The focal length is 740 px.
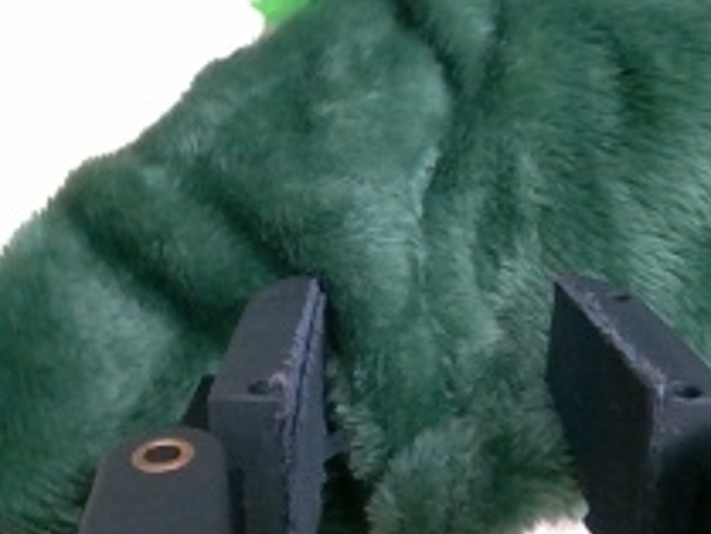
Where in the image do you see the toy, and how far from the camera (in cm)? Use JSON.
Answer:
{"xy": [539, 168], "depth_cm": 13.0}

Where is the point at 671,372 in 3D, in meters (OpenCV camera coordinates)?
(0.032, 0.011, 0.074)

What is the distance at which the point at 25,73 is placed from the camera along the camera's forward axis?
17.6 cm

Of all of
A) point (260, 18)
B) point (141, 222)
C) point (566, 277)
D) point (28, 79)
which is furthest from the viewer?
point (260, 18)

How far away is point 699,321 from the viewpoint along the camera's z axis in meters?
0.10

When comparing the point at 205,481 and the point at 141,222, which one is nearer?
the point at 205,481

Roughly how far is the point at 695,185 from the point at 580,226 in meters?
0.02

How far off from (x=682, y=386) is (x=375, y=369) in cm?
4.6

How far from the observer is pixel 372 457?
0.363 feet

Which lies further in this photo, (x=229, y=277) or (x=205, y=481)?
(x=229, y=277)

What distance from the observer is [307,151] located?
13.2 cm

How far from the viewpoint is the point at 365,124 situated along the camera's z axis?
0.13 meters

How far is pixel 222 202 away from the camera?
5.01 inches

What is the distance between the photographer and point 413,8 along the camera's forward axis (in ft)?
0.46

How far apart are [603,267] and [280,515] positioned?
0.06 meters

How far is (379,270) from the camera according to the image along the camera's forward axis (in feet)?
0.38

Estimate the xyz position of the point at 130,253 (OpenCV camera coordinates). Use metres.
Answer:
(-0.036, -0.002, 0.120)
